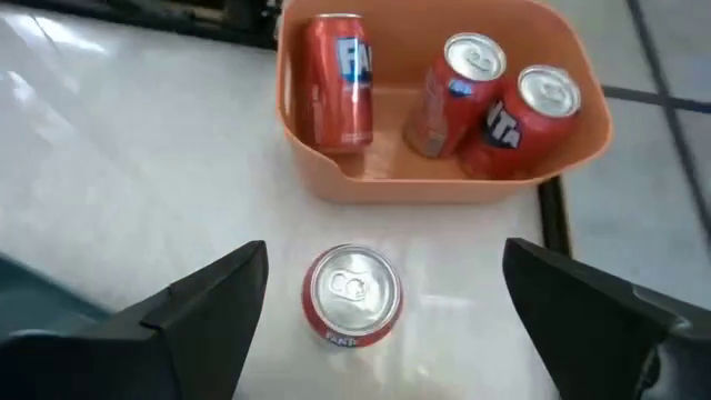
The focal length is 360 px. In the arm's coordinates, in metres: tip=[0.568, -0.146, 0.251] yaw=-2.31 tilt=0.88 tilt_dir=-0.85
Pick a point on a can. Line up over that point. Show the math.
Can: pixel (354, 295)
Going straight down, the gripper lands at: (345, 327)
Offset right in the image ≈ 0.005 m
Offset up in the image ≈ 0.020 m
Image right, in the arm's axes = (cos(yaw), sin(yaw)) = (cos(-2.31), sin(-2.31)) = (-0.674, -0.739)
Image up, in the arm's axes = (-sin(yaw), cos(yaw)) = (0.739, -0.674)
Move = offset right · image right + offset up · image up = 0.005 · (-0.674, -0.739) + 0.020 · (0.739, -0.674) = (0.011, -0.017) m
Goal = tip + move = (0.568, -0.146) + (0.011, -0.017) = (0.579, -0.163) m
Distance to move = √(0.011² + (-0.017)²) = 0.02025 m
Already lined up (within 0.02 m)? 0.02025 ≥ 0.02, so no
